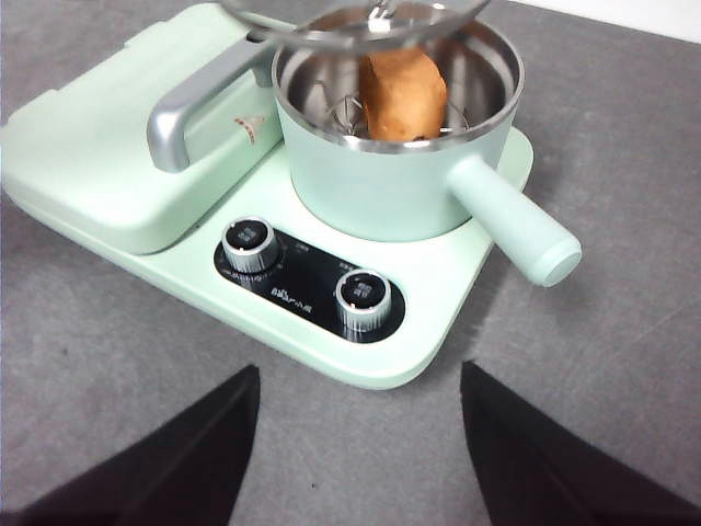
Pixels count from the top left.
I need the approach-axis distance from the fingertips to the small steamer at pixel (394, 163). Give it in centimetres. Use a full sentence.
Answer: The approach-axis offset between the TCP and the small steamer at pixel (394, 163) is 17.5 centimetres.
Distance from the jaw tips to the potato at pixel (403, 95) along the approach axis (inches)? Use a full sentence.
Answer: In the pointing direction, the distance still to close between the jaws and the potato at pixel (403, 95) is 8.5 inches.
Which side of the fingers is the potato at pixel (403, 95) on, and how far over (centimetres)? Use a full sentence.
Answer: With respect to the gripper tips, the lateral displacement of the potato at pixel (403, 95) is 2.7 centimetres to the right.
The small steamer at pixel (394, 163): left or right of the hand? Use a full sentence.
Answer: Horizontally, the small steamer at pixel (394, 163) is offset from the gripper to the right.
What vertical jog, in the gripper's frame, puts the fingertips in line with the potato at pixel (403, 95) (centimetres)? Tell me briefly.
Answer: It's 5.7 centimetres up.
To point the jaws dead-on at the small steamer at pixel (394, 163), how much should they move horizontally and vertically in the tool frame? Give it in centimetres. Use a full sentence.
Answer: The gripper should go 1.9 centimetres to the right and 2.3 centimetres up.
